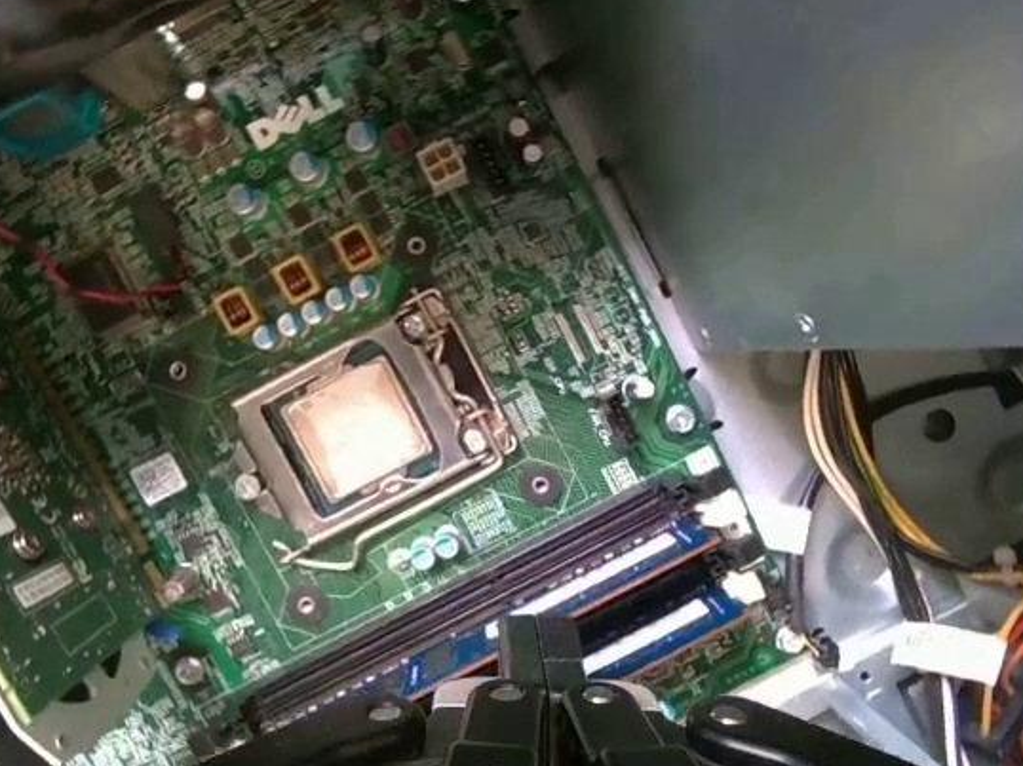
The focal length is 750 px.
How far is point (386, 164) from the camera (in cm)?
20.5
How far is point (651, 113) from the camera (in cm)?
16.7
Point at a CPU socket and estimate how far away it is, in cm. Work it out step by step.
Position in the image: (386, 424)
Edges: (257, 504), (483, 374)
Apparent size = √((483 − 257)² + (504 − 374)²) = 261 px
Real size ≈ 7.3 cm
Depth = focal length × real size / apparent size = 750 × 7.3 / 261 = 21.0 cm
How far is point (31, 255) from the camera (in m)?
0.206
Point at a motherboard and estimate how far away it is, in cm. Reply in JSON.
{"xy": [276, 377], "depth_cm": 20.8}
